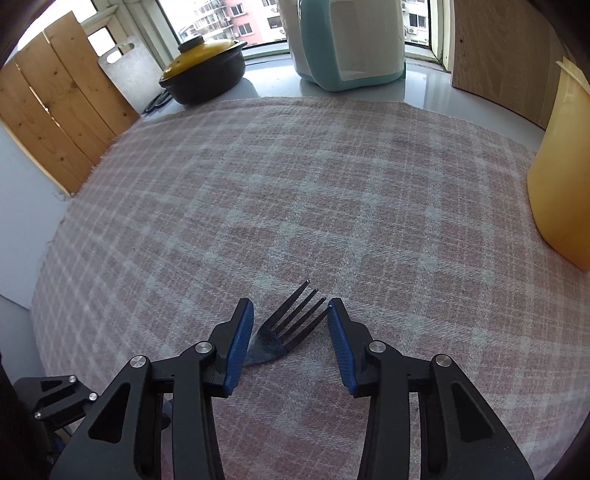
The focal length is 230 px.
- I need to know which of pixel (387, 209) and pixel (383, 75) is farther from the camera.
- pixel (383, 75)
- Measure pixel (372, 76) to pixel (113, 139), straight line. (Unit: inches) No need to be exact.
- 23 inches
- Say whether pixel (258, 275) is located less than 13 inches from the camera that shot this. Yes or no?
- yes
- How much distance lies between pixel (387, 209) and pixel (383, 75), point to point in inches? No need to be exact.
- 8 inches
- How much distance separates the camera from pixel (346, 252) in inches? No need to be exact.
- 6 inches
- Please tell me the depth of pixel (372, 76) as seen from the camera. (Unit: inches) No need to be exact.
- 8 inches
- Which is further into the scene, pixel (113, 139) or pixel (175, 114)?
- pixel (113, 139)
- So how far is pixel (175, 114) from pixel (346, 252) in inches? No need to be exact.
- 15 inches
